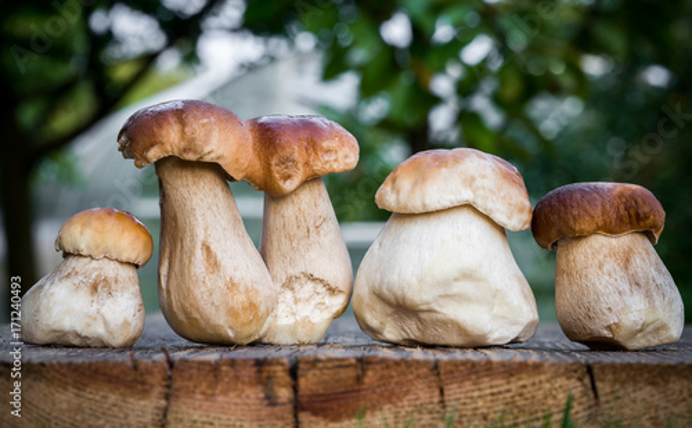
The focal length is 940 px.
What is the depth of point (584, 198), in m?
0.505
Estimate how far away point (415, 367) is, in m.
0.449
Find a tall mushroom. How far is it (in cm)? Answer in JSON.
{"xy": [201, 220], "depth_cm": 51.5}
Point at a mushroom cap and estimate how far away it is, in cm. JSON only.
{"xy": [458, 186], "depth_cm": 49.6}
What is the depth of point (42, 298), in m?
0.514
